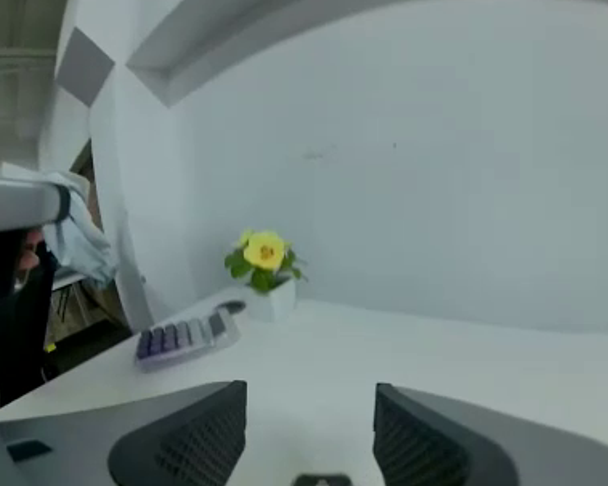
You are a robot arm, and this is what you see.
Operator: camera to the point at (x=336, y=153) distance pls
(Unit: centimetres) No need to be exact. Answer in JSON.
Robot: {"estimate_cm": 50}
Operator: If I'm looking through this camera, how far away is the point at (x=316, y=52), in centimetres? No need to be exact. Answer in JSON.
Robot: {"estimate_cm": 46}
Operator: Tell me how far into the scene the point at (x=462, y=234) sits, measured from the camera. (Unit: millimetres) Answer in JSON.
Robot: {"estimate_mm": 398}
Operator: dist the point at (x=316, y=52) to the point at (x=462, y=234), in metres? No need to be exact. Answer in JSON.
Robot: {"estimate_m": 0.49}
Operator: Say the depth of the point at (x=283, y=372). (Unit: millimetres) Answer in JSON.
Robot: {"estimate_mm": 278}
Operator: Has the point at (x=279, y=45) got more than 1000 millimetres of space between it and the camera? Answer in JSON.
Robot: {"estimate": false}
